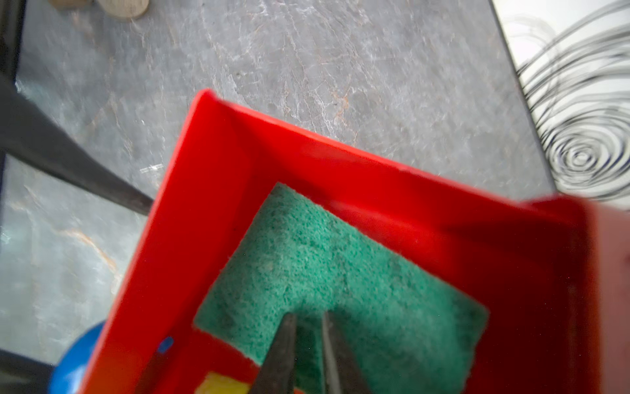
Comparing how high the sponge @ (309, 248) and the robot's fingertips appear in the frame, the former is higher.
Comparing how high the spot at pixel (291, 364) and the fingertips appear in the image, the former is lower.
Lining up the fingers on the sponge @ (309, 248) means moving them 0.1 cm left and 1.3 cm up.
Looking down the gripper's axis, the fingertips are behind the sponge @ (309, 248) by 3.0 cm.
